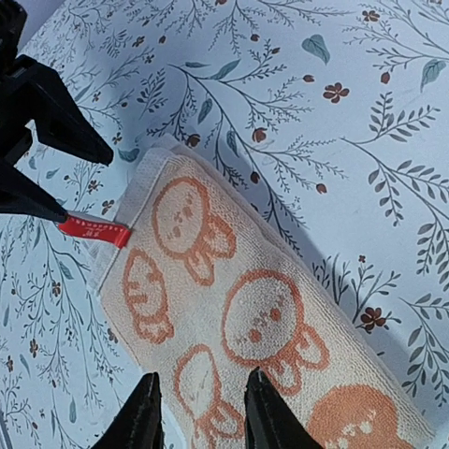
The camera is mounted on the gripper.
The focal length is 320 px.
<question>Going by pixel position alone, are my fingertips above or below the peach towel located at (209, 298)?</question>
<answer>below</answer>
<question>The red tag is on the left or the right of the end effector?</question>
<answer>left</answer>
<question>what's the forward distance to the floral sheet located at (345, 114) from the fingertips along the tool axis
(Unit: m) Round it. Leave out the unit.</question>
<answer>0.13</answer>
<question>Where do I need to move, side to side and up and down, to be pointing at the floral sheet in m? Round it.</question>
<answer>right by 0.09; up by 0.07</answer>
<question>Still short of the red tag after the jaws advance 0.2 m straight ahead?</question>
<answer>no</answer>
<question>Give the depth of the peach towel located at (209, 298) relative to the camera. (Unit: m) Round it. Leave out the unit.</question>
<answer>0.17</answer>
